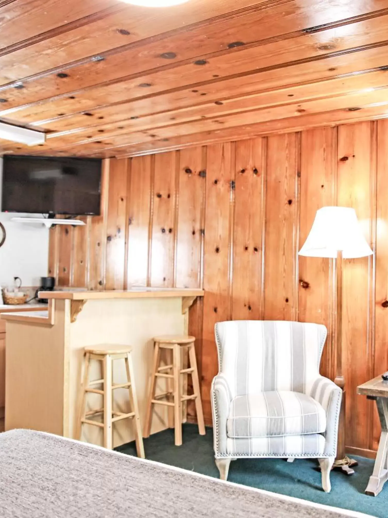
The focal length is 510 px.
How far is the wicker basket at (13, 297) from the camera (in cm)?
489.1
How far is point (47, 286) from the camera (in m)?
5.277
